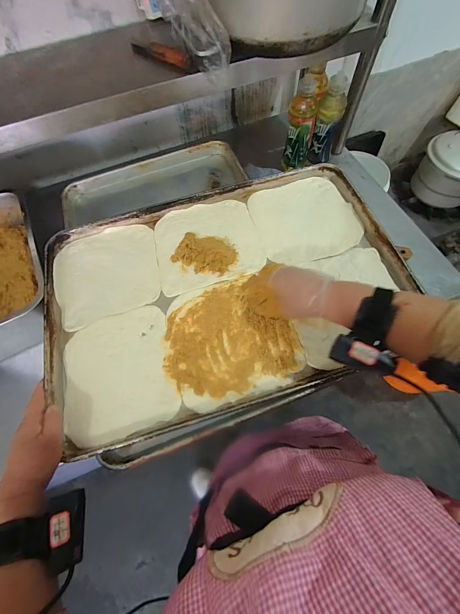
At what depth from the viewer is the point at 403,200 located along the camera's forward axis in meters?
1.27

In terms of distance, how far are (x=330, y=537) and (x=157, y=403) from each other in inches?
10.49

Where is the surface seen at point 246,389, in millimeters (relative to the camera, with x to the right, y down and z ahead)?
(24, 122, 397)

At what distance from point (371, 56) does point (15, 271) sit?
96.3 cm

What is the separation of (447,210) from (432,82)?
52.4cm

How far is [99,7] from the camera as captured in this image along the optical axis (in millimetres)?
585

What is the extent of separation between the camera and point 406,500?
0.22 meters

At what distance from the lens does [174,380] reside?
1.344ft

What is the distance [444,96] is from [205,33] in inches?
50.38

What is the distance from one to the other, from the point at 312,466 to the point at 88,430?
31.4 centimetres

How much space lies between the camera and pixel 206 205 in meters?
0.54

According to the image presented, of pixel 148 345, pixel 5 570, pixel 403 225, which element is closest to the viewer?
pixel 5 570

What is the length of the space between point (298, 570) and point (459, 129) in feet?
5.02

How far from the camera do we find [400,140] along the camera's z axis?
4.119ft

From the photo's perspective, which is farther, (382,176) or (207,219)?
(382,176)

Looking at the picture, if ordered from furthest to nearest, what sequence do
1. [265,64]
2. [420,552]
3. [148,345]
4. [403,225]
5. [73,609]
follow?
[73,609] → [265,64] → [403,225] → [148,345] → [420,552]

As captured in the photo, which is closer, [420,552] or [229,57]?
[420,552]

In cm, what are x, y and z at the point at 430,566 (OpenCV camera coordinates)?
(13.0, 16.8, 17.5)

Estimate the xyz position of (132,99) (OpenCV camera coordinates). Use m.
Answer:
(-0.189, -0.400, 0.502)

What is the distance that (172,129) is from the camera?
0.86m

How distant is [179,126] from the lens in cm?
85.5

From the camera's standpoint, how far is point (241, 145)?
3.113ft

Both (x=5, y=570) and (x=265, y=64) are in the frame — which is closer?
(x=5, y=570)
